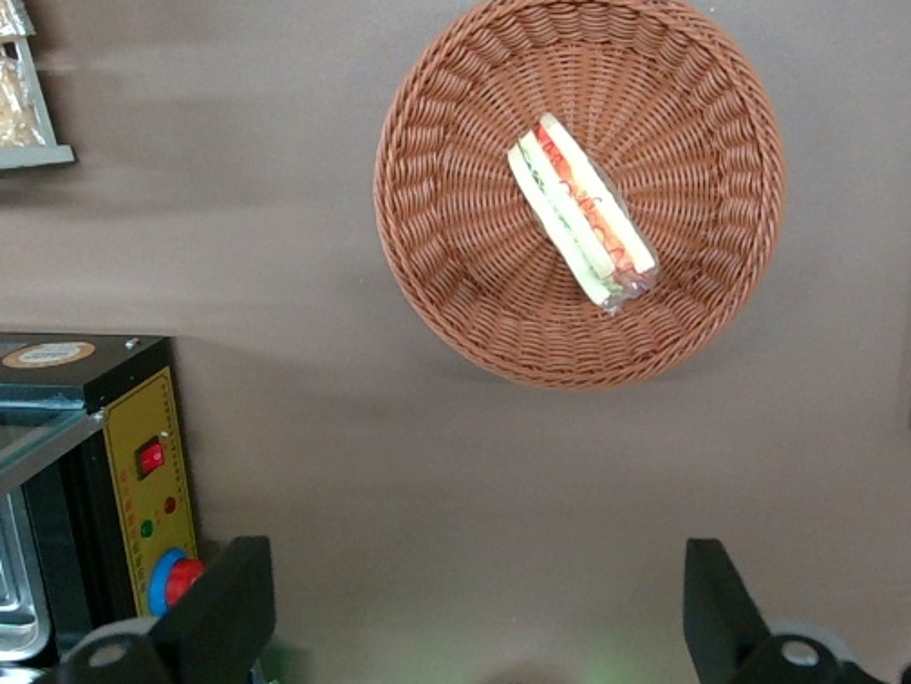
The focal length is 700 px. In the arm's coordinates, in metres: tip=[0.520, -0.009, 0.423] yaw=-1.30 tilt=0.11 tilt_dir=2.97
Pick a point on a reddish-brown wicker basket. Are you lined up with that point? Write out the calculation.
Reddish-brown wicker basket: pixel (653, 89)
Spot straight below the gripper: (541, 256)
Gap right in the picture: about 0.084 m
Gap up in the picture: about 0.125 m
Picture right, in the arm's axes = (cos(yaw), sin(yaw)) = (cos(-1.30), sin(-1.30)) = (0.267, -0.964)
Picture up, in the arm's axes = (-sin(yaw), cos(yaw)) = (0.964, 0.267)
Move = gap right * picture right + gap up * picture up = 0.084 * (0.267, -0.964) + 0.125 * (0.964, 0.267) = (0.143, -0.048) m
Goal = tip + move = (0.520, -0.009) + (0.143, -0.048) = (0.663, -0.057) m
Distance to move = sqrt(0.143^2 + (-0.048)^2) = 0.151 m
Lined up (within 0.02 m)? 0.151 >= 0.02, so no
